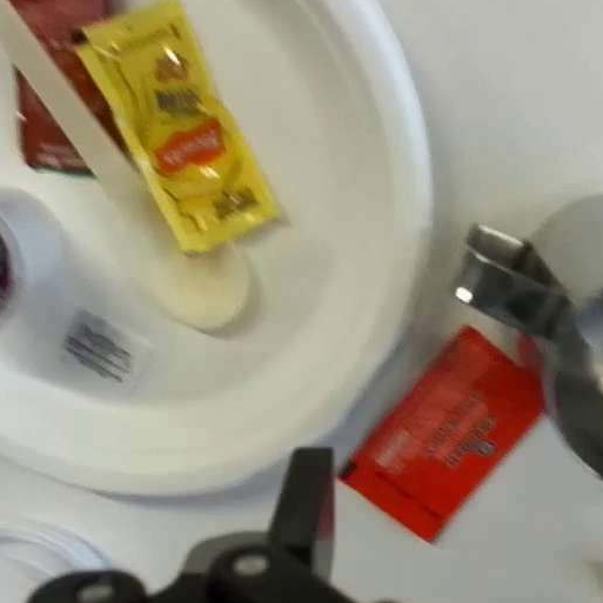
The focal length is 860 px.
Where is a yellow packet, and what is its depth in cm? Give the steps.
Pixel: (140, 49)
Edge pixels: (128, 149), (221, 104)
Apparent size = √((221 - 128)² + (149 - 104)²) = 103 px
Physical size ≈ 3.5 cm
Depth = focal length × physical size / apparent size = 860 × 3.5 / 103 = 29.2 cm
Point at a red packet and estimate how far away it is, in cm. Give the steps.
Pixel: (464, 417)
Edge pixels: (404, 399), (490, 472)
Apparent size = √((490 - 404)² + (472 - 399)²) = 113 px
Physical size ≈ 4.6 cm
Depth = focal length × physical size / apparent size = 860 × 4.6 / 113 = 35.0 cm
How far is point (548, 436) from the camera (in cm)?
34.3
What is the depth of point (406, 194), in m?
0.288
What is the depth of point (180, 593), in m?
0.117
